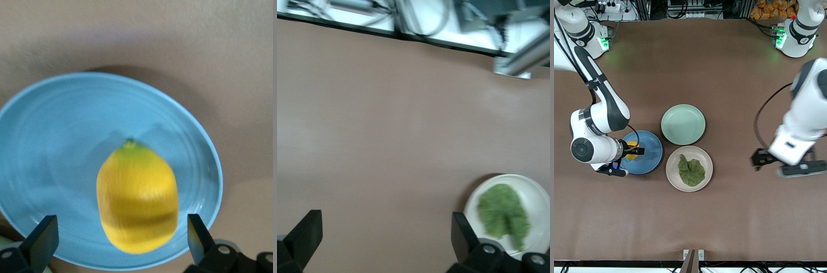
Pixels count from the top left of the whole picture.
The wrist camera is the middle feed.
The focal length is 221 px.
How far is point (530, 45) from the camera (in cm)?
37.1
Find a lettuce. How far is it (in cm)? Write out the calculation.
Location: (501, 213)
Edges: (490, 187), (518, 251)
Size in pixels = √((518 − 490)² + (251 − 187)²) = 70 px
True size ≈ 14.4 cm
Distance = focal length × true size ÷ size in pixels = 221 × 14.4 ÷ 70 = 45.5 cm
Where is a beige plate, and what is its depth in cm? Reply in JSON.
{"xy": [538, 196], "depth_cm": 47.0}
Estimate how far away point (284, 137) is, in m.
0.451
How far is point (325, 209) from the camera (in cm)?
44.9
